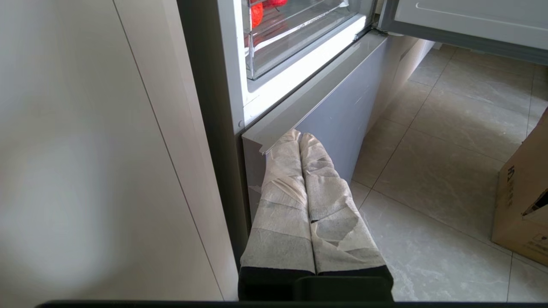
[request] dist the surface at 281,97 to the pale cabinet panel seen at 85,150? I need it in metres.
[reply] Estimated: 0.327 m.
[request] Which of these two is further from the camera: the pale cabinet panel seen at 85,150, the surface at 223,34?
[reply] The surface at 223,34, it's more distant.
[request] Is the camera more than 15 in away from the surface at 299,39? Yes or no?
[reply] yes
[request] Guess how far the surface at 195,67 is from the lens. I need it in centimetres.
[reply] 36.8 cm or so.
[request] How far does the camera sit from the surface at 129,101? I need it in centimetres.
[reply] Estimated at 28.4 cm.
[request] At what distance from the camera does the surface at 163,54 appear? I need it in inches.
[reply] Looks like 11.5 in.
